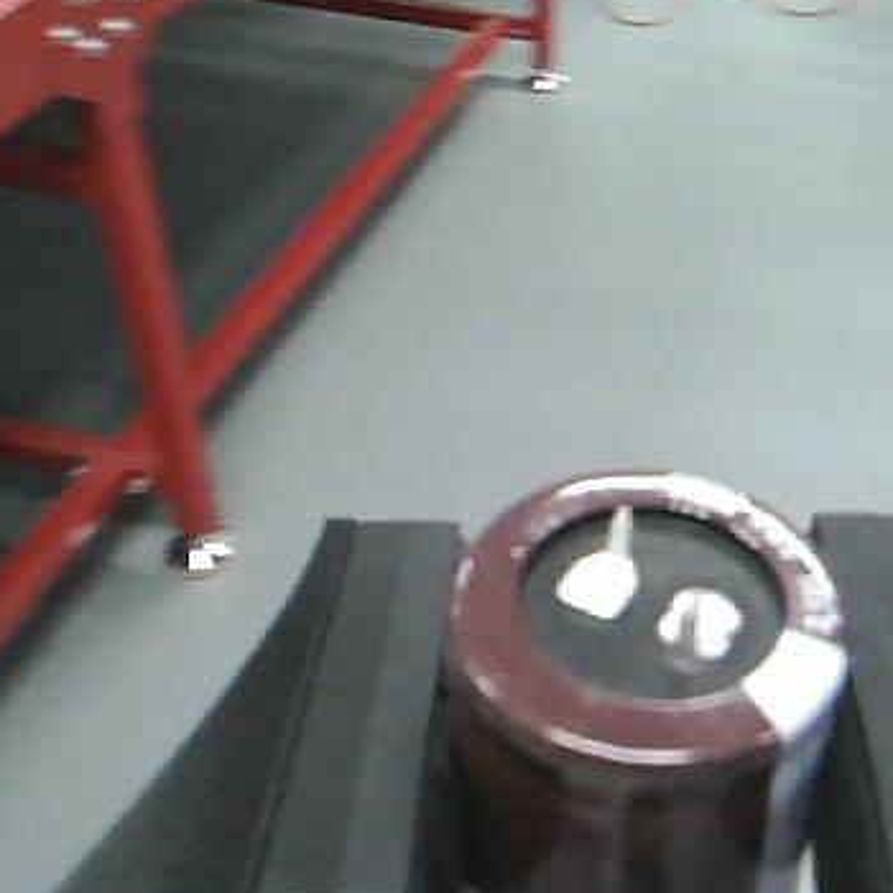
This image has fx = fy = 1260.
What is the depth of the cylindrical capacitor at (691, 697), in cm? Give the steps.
Real span ≈ 2.8 cm
Edge pixels: (452, 697), (835, 697)
Span in the image = 835 − 452 = 383 px
Depth = focal length × real span / span in the image = 1260 × 2.8 / 383 = 9.2 cm
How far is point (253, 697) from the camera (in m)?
0.095
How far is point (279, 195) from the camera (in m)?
2.191
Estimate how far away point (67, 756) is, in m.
1.288
